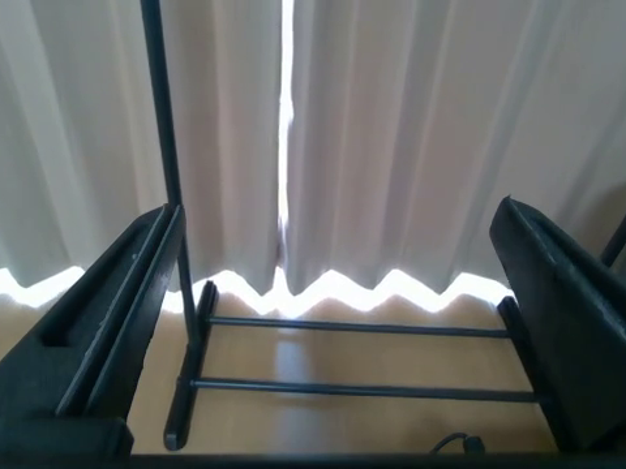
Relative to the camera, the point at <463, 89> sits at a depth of 72.8 cm.
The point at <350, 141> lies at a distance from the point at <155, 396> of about 62.2 cm.
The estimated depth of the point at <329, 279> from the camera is 104.6 cm.
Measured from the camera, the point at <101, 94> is 73.2 cm away.
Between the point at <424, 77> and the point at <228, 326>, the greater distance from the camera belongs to the point at <228, 326>.
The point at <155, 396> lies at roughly 82.3 cm from the camera.
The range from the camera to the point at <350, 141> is 78.8 cm.
